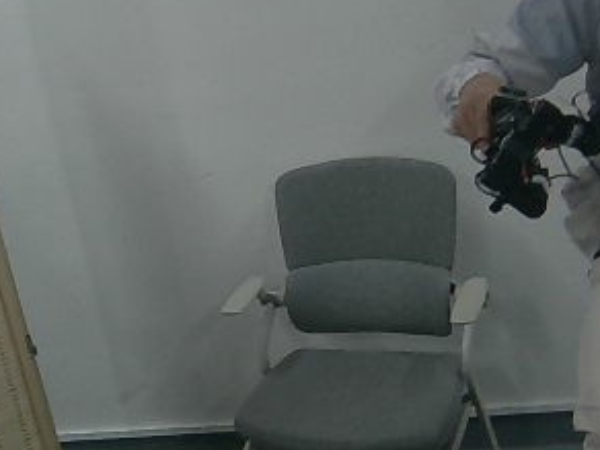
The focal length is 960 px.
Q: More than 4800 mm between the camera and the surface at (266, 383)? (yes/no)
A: no
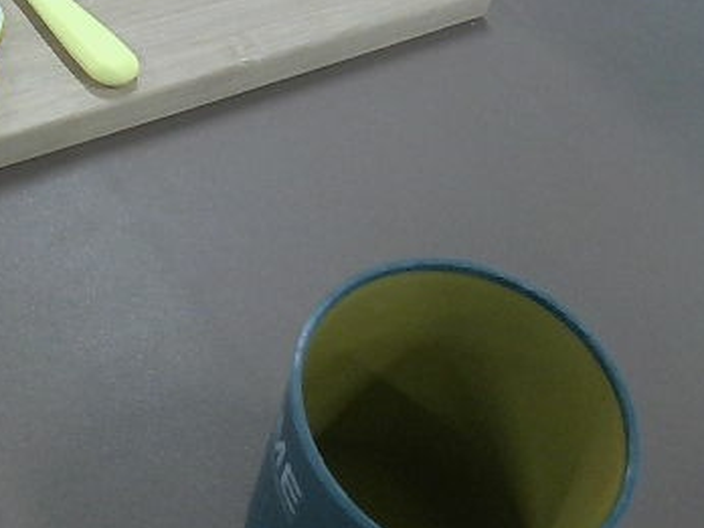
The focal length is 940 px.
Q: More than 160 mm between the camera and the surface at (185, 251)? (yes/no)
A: yes
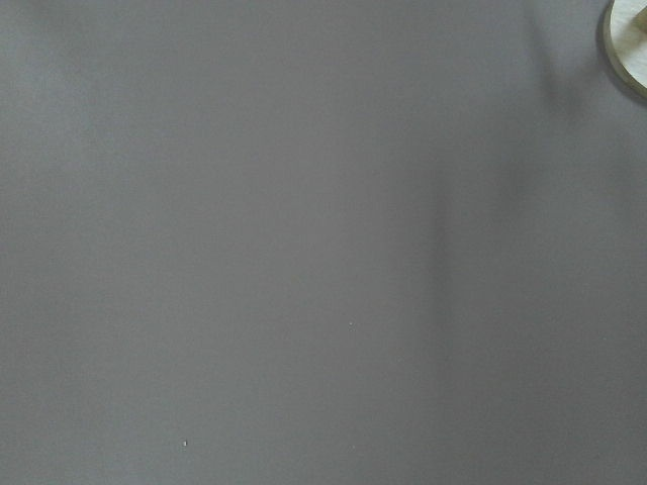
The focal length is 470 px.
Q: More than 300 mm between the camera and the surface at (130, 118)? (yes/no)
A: yes
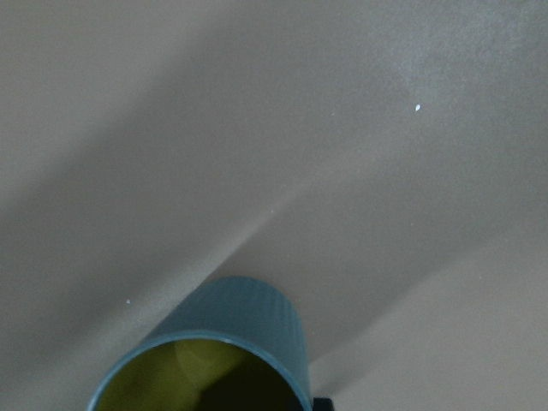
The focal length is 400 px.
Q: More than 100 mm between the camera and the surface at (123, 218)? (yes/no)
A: yes
